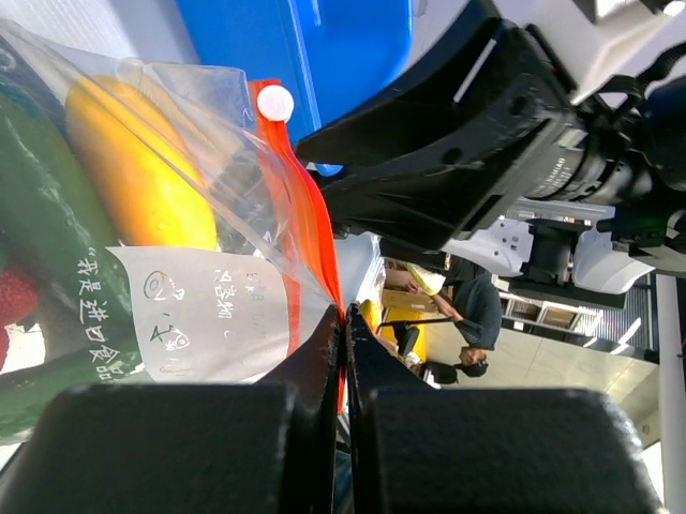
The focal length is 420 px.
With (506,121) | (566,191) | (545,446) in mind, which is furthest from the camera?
(566,191)

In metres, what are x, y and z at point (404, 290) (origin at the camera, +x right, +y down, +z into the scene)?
(0.638, 0.387, 4.437)

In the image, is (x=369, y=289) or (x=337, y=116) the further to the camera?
(x=369, y=289)

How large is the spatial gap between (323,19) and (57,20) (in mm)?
374

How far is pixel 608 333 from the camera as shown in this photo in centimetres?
448.1

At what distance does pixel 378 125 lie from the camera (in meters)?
0.23

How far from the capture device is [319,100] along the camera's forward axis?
1.614ft

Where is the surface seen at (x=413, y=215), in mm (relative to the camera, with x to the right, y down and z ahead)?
(36, -20, 216)

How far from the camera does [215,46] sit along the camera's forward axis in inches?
14.26

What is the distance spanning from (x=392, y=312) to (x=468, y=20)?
13.966 ft

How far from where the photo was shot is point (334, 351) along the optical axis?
0.10 metres

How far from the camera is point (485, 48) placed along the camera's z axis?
7.91 inches

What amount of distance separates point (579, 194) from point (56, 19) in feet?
1.12

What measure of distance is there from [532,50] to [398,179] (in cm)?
7.9

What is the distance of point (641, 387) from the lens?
4414 mm

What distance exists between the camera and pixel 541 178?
20.7 cm

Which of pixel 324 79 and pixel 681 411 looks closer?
pixel 324 79

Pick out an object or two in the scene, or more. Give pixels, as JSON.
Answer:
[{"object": "zipper strip", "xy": [323, 258]}]
